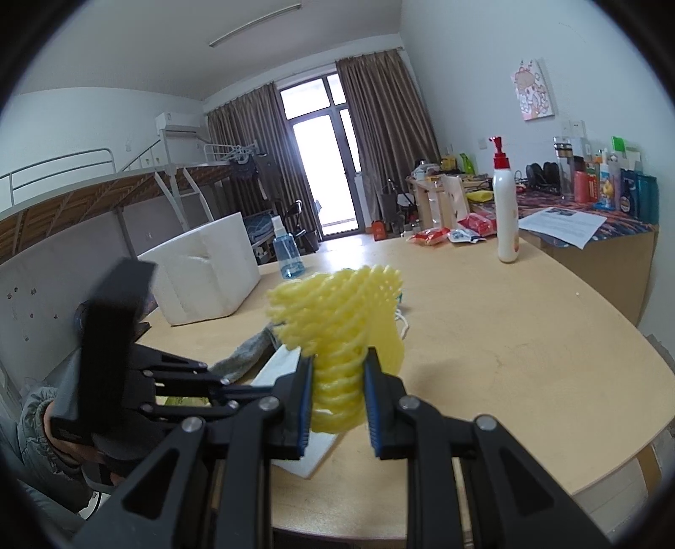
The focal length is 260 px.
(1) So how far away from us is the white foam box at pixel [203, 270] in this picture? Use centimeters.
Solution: 38.0
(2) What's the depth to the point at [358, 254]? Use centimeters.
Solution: 55.0
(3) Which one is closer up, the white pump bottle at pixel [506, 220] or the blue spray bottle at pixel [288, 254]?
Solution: white pump bottle
